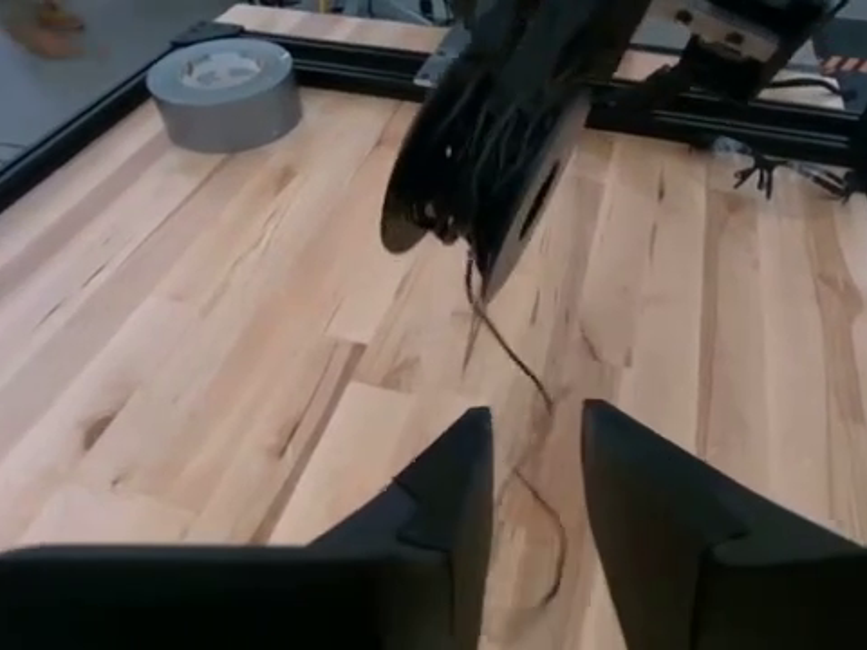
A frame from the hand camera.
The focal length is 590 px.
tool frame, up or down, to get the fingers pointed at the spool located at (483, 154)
Up

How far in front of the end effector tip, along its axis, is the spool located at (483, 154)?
About 6.8 cm

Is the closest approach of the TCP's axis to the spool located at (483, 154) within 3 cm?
No

